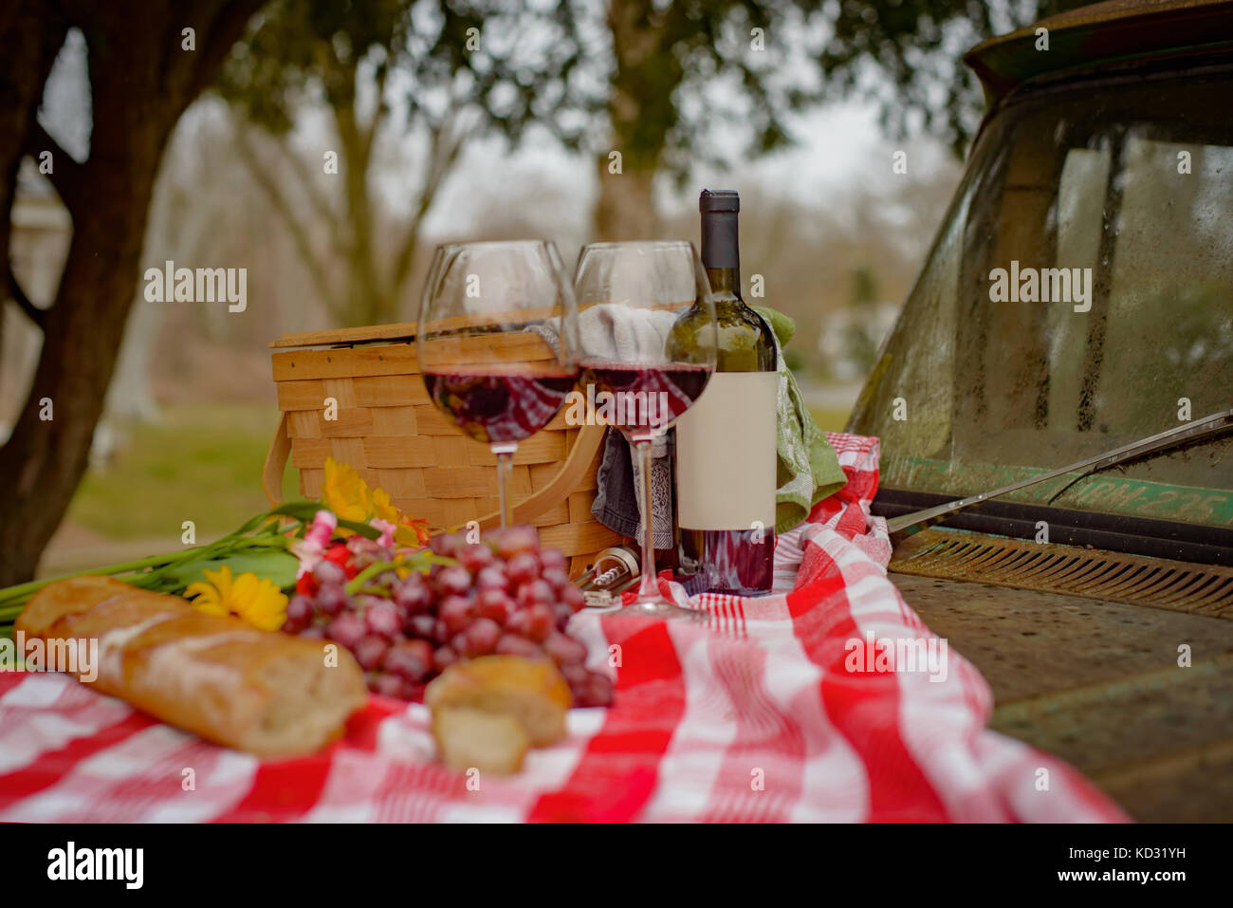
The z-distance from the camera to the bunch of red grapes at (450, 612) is 103.2cm.
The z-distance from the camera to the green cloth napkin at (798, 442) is 136.3cm.
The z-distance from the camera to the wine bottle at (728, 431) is 122.3cm.
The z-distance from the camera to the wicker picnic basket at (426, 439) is 135.5cm.
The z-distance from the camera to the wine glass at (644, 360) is 112.3cm.
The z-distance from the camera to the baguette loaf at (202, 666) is 96.3cm.
